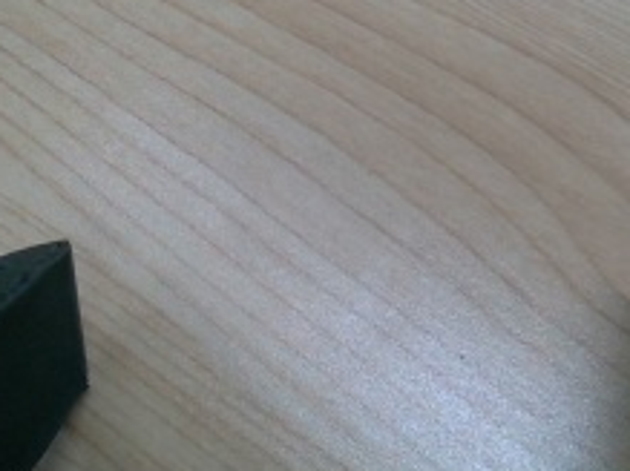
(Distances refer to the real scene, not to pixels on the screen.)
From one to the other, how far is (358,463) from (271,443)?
0.01 meters

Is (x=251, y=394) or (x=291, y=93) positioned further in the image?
(x=291, y=93)

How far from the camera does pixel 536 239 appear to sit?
10.8 cm

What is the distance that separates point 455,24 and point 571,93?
28mm

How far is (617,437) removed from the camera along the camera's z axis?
3.66 inches

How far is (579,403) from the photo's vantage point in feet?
0.31

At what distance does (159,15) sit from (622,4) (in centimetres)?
9.9

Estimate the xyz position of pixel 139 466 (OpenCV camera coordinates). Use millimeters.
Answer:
(-26, 34, 91)

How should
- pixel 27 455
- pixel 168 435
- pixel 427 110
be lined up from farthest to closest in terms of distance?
pixel 427 110 > pixel 168 435 > pixel 27 455

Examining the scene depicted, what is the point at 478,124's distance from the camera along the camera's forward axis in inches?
4.67

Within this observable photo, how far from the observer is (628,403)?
95mm

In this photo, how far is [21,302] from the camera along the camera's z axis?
2.79 inches

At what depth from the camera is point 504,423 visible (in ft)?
0.31

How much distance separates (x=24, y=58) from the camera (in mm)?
127

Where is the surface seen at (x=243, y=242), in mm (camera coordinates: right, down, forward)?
(-12, 1, 108)

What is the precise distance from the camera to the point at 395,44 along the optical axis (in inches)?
5.02

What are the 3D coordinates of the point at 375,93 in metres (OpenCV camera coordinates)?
(0.012, -0.028, 0.122)

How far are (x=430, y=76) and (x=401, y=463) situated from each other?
0.241 feet

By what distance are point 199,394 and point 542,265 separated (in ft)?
0.20

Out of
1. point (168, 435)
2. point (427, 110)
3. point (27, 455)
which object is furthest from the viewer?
point (427, 110)

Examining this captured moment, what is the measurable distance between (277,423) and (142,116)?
6.4 cm

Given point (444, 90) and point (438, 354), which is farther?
point (444, 90)

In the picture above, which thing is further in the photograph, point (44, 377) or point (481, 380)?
point (481, 380)
